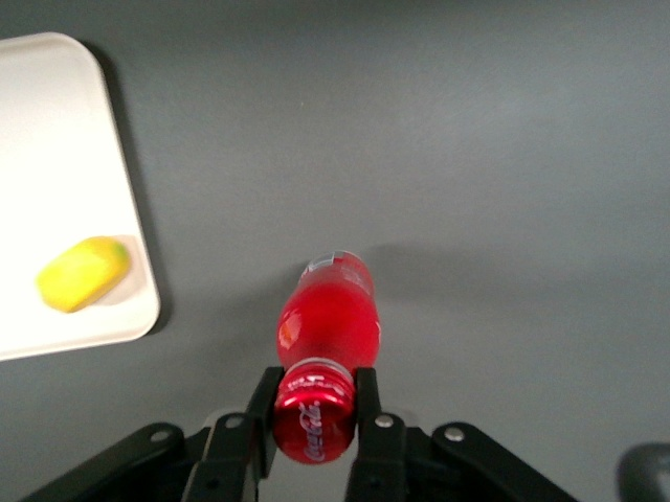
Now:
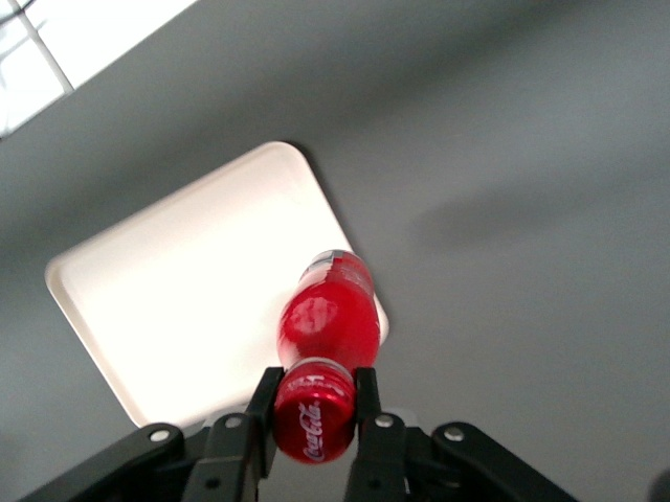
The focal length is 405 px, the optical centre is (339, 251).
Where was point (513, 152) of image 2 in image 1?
[355, 145]
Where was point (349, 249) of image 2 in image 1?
[131, 203]
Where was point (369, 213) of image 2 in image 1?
[168, 167]
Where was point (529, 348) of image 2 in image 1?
hidden
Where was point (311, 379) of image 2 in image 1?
moved
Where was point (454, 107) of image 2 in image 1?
[301, 68]
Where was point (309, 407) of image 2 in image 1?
moved
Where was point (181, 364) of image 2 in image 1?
out of view
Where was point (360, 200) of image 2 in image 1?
[161, 146]
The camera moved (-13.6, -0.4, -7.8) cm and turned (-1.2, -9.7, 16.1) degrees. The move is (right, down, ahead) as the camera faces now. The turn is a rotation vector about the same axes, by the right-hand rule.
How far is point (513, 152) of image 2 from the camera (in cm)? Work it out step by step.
Match in image 1: (355, 145)
Lens distortion: small
With the camera's turn undone = (355, 145) rotated by (1.2, 9.7, -16.1) degrees = (392, 124)
Shift in x = 392 − 513 = -121 px
Pixels from centre = 392 − 339 = 53 px
Depth = (focal length × move right − pixels from centre × move ahead) / shift = (405 × (-13.6) − 53 × (-7.8)) / (-121) = (-5508 − (-413.4)) / (-121) = -5094.6 / (-121) = 42.1 cm
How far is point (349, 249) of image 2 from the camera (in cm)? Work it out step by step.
Match in image 1: (131, 203)
Lens distortion: small
With the camera's turn undone = (131, 203) rotated by (1.2, 9.7, -16.1) degrees = (205, 245)
Shift in x = 205 − 349 = -144 px
Pixels from centre = 205 − 339 = -134 px
Depth = (focal length × move right − pixels from centre × move ahead) / shift = (405 × (-13.6) − (-134) × (-7.8)) / (-144) = (-5508 − 1045.2) / (-144) = -6553.2 / (-144) = 45.5 cm
